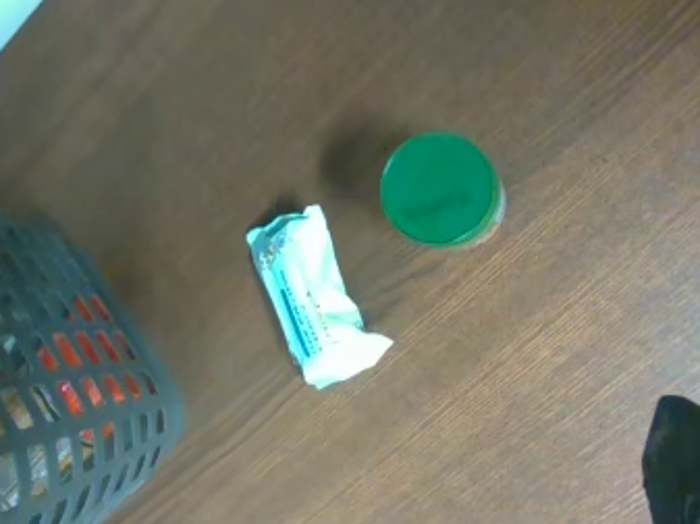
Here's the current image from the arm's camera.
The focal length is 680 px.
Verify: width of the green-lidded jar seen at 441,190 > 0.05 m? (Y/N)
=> Y
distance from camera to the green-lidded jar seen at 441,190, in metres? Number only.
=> 0.389
